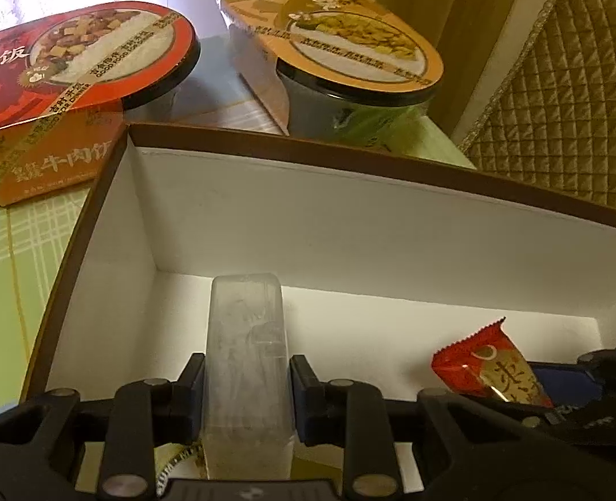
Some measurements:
**Question:** Find an orange bowl. Give the pixel, then the depth in cm. Answer can't see it if you can't see it.
**Answer:** <334, 44>, 25.6 cm

**Question:** From the camera, how far is the red rice bowl at pixel <47, 85> in cm? Tell me briefly. Answer can't see it if you can't see it.
**Answer:** Estimated at 19.2 cm.

**Question:** Need depth of the white-lined box at pixel <374, 216> from the camera. Answer in cm. Answer in a sentence. Answer can't see it if you can't see it.
**Answer:** I'd estimate 19.3 cm.

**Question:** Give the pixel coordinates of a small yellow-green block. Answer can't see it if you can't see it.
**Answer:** can't see it

